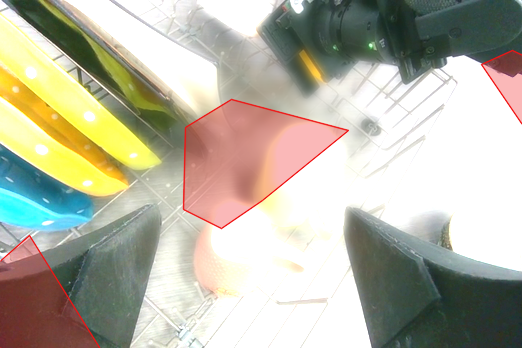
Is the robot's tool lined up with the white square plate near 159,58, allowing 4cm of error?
no
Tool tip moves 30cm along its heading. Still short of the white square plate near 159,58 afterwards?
no
